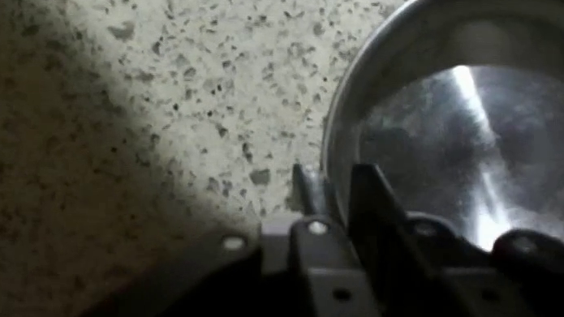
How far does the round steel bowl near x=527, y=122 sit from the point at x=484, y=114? 1.3 centimetres
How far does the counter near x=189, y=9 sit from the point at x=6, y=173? 9.2 centimetres
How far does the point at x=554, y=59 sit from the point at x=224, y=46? 10.5 centimetres
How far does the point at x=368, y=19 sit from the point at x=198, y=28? 5.7 centimetres
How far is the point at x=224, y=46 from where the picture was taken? 20.3 centimetres
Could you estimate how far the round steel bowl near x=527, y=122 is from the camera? 19.9 centimetres
